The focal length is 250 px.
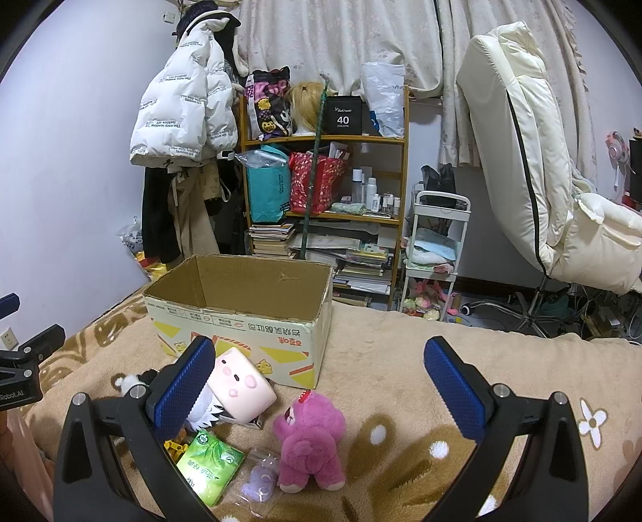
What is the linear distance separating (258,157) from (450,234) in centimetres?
88.8

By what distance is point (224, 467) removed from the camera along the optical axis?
0.165 meters

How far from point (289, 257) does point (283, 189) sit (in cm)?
30.5

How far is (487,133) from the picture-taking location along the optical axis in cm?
64.3

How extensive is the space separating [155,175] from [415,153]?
119.3 centimetres

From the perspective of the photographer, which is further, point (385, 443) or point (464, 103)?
point (464, 103)

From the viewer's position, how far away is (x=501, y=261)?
1.081 meters

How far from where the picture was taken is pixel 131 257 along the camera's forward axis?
3.412 ft

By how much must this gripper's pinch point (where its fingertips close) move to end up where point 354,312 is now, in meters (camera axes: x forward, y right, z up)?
(0.311, 0.061, -0.048)

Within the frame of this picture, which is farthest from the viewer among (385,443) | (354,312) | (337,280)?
(337,280)

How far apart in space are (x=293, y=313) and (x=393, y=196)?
80.3 centimetres

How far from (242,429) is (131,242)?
3.671 ft

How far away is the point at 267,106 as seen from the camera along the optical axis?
2.772 feet

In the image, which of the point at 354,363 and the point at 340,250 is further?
the point at 340,250

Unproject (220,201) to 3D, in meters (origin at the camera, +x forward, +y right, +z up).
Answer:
(1.123, -0.486, 0.318)

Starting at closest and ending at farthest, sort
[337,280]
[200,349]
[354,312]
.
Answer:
1. [200,349]
2. [354,312]
3. [337,280]

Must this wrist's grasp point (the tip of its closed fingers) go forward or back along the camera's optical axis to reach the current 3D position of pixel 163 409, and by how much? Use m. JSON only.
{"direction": "back", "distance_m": 0.072}

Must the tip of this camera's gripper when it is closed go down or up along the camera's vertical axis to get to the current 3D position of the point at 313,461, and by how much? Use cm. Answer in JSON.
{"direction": "down", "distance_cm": 14.1}

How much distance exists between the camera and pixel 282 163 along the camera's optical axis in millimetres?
919

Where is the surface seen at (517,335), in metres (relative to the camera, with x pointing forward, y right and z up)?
(0.347, 0.375, -0.130)

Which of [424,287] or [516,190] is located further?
[424,287]

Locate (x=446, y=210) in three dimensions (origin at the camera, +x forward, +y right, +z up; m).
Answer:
(0.709, 0.408, 0.181)

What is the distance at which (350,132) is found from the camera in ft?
2.802

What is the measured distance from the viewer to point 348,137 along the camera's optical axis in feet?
2.786

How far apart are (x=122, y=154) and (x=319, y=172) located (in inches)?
39.92

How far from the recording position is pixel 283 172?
94.8cm

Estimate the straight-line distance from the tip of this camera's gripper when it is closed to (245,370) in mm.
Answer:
136
